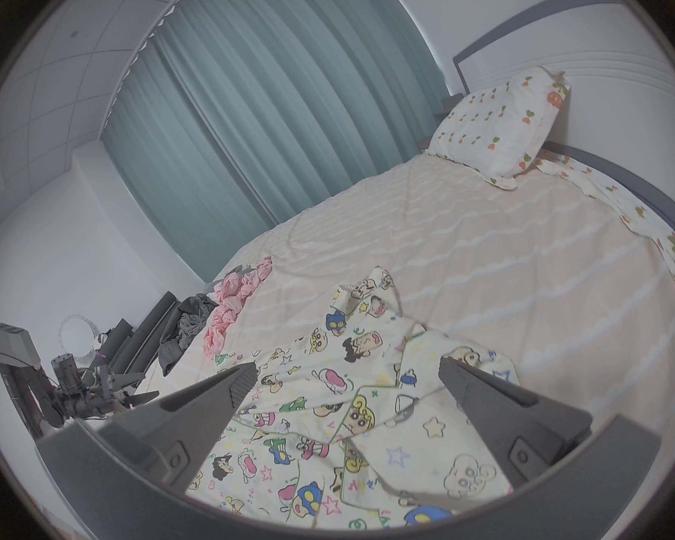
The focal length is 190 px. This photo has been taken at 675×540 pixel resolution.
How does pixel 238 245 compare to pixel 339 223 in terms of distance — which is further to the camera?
pixel 238 245

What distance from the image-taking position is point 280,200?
156.1cm

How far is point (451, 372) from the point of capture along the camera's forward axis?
7.9 cm

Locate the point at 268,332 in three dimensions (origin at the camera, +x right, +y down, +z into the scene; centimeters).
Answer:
(-16.4, 14.6, 43.6)

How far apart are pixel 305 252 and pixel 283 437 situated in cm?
57.3

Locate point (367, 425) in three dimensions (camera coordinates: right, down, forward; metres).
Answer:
(0.033, 0.175, 0.181)

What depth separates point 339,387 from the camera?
0.236 m

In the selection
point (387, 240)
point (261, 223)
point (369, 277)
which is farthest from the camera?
point (261, 223)

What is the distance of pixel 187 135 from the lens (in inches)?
48.51

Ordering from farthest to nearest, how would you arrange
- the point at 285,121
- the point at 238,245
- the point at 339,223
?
1. the point at 238,245
2. the point at 285,121
3. the point at 339,223

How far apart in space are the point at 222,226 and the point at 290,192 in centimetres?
87.7

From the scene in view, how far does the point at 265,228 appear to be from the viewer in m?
1.729

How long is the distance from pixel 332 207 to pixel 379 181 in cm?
28.2

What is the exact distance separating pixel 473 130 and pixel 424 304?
668mm

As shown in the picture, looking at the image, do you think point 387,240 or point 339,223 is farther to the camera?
point 339,223

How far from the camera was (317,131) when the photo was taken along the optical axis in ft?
3.893

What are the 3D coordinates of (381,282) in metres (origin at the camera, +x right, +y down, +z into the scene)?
(0.081, 0.024, 0.352)

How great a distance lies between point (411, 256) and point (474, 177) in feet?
1.216

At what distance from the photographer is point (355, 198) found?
90.1cm

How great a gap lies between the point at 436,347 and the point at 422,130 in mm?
1555

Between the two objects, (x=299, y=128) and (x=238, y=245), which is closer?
(x=299, y=128)

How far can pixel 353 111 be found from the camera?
107.9 cm

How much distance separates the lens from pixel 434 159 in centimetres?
76.3
